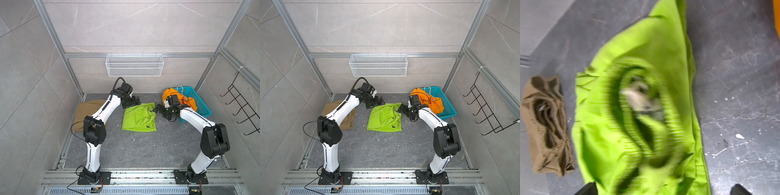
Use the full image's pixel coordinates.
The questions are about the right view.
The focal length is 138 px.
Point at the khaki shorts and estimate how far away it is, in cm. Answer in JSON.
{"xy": [546, 126], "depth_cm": 41.8}
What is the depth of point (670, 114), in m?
0.15
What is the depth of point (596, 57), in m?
0.27
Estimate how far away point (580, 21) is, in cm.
33.4
